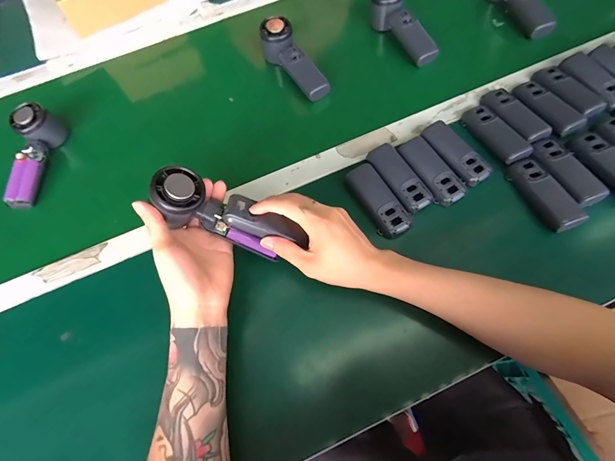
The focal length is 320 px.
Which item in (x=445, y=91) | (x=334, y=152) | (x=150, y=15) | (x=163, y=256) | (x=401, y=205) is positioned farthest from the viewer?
(x=445, y=91)

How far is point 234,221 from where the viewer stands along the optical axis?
0.36m

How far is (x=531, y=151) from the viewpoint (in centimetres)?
42.9

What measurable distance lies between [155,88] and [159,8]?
183mm

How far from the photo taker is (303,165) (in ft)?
1.55

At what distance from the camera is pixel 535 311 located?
0.30m

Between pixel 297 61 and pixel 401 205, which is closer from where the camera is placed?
pixel 401 205

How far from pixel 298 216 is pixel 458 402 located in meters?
0.37

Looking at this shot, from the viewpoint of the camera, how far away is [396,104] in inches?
45.50

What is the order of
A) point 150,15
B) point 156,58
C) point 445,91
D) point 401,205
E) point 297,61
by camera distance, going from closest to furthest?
point 401,205
point 297,61
point 150,15
point 156,58
point 445,91

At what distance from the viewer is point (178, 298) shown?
32.6 cm

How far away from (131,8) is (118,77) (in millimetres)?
154

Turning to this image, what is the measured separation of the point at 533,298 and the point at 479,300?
0.05 meters

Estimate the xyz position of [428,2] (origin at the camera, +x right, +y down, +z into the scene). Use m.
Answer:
(0.310, -0.584, 0.825)

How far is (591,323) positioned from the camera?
28.5 centimetres

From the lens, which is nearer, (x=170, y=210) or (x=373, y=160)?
(x=170, y=210)

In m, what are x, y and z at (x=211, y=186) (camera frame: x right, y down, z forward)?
(-0.114, -0.052, 0.381)

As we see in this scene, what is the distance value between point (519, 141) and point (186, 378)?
49.8cm

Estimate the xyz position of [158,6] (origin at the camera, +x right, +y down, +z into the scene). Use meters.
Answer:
(-0.304, -0.455, 0.654)

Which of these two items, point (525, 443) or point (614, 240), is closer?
point (525, 443)

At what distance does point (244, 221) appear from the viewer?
35.9 centimetres

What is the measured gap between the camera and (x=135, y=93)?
76.6cm

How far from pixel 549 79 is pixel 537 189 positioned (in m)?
0.20
